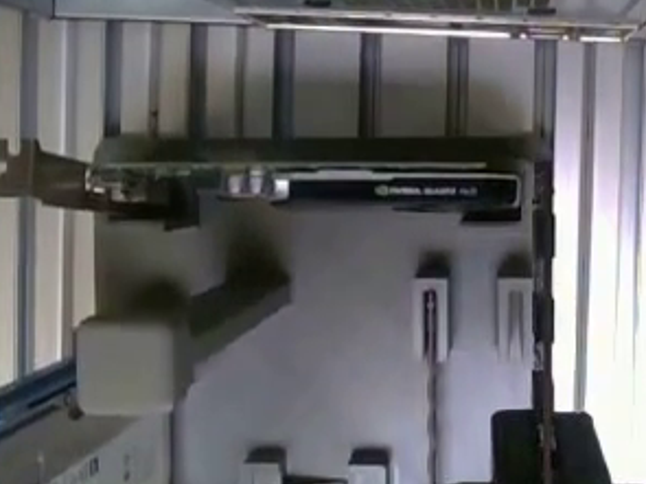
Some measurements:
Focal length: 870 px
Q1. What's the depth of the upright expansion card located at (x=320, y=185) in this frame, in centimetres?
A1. 31.3 cm

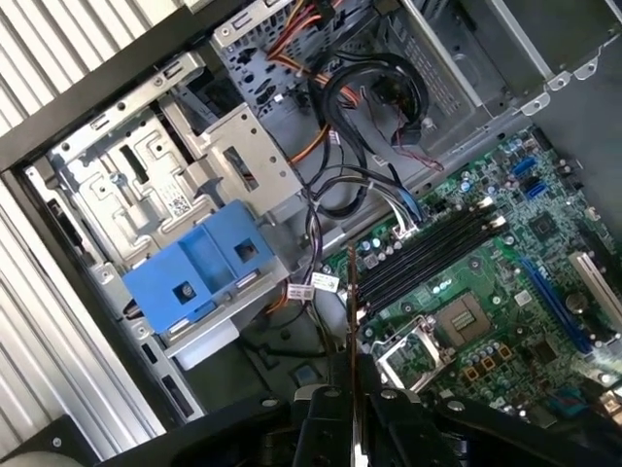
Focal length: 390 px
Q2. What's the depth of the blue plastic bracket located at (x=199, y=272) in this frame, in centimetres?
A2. 21.5 cm

